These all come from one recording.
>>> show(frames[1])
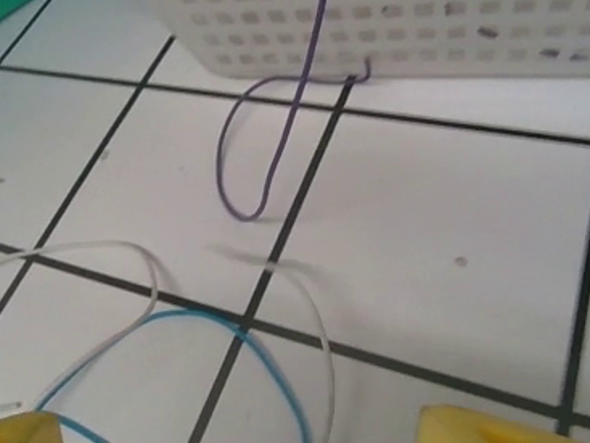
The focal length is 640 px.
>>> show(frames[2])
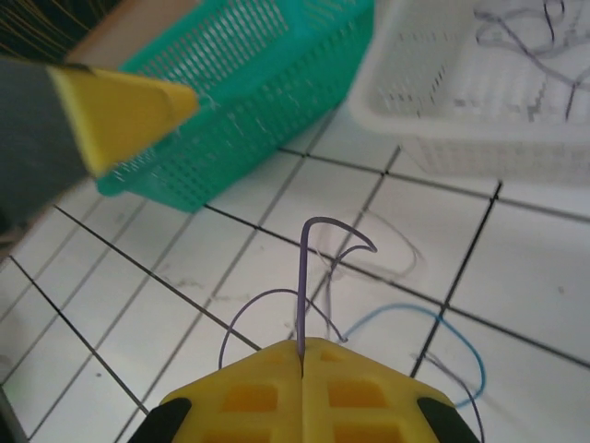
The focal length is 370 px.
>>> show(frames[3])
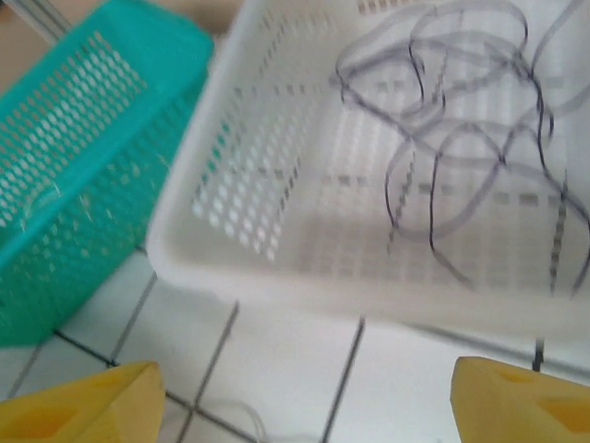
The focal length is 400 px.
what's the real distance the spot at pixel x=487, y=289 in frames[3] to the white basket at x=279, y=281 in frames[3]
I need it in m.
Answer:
0.133m
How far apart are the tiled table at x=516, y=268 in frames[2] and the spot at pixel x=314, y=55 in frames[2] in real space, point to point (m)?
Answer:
0.258m
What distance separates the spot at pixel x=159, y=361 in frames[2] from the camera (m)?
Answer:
0.348m
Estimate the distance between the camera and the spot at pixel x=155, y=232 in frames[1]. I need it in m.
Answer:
0.248m
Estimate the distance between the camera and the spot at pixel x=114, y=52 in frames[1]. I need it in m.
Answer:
0.319m
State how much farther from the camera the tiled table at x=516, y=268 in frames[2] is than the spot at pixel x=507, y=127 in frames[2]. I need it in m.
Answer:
0.059m
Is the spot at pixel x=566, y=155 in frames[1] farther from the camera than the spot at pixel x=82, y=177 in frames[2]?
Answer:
Yes
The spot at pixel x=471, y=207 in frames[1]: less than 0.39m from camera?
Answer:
Yes
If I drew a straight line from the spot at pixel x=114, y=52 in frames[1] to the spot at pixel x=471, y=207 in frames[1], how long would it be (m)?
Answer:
0.197m
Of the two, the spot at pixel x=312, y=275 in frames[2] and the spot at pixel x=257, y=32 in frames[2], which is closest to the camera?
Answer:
The spot at pixel x=312, y=275 in frames[2]
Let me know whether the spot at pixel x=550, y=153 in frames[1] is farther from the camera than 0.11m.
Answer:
Yes
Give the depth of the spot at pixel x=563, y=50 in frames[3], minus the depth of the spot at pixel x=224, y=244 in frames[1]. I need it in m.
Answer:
0.040m
